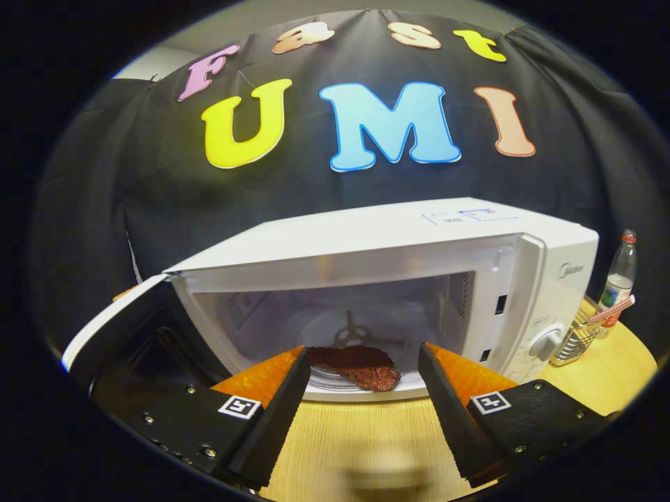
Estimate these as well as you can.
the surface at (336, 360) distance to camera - 27 centimeters
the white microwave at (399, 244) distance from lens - 13 centimeters
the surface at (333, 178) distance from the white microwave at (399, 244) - 47 centimeters
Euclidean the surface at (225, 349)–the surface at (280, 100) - 68 centimeters
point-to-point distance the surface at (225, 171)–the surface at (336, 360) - 61 centimeters
